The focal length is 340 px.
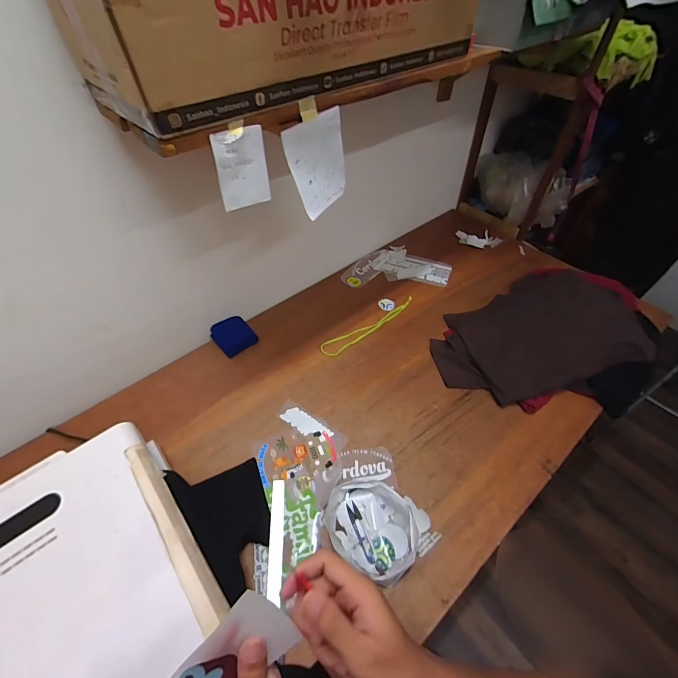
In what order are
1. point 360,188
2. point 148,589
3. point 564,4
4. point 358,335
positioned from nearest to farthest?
point 148,589, point 564,4, point 358,335, point 360,188

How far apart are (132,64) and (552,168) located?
130.6 centimetres

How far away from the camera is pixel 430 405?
92.1 centimetres

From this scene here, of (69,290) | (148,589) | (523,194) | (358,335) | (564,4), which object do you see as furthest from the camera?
(523,194)

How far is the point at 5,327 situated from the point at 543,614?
2090 mm

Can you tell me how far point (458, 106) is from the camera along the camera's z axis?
4.055 feet

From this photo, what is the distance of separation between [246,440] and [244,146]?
65.5 cm

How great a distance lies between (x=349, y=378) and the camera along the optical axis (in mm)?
970

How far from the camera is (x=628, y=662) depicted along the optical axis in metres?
1.25

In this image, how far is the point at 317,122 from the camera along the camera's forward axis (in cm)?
53.3

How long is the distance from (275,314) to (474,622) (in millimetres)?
1326

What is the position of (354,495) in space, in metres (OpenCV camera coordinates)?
(0.035, 0.365, 0.789)

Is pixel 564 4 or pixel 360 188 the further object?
pixel 360 188

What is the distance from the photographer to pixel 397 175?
140.9 cm

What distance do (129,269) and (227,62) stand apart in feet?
2.04

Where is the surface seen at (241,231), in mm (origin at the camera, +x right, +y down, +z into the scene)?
(-270, -298, 940)

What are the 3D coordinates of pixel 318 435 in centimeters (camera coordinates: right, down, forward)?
(-5.1, 24.6, 86.3)

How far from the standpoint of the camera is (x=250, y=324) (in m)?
1.09

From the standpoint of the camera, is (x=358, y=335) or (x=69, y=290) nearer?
(x=69, y=290)

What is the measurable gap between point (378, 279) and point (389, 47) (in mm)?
750

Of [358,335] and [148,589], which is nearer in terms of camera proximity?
[148,589]

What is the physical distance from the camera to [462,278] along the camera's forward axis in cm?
126.5

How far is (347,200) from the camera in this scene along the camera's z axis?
4.750ft
